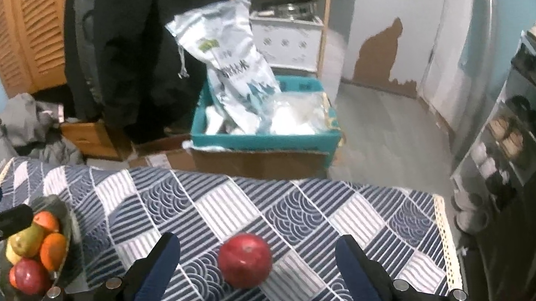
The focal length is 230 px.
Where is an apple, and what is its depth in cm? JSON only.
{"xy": [245, 261], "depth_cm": 25.3}
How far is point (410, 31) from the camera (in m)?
1.055
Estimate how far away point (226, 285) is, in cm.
28.7
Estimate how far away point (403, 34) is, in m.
1.088
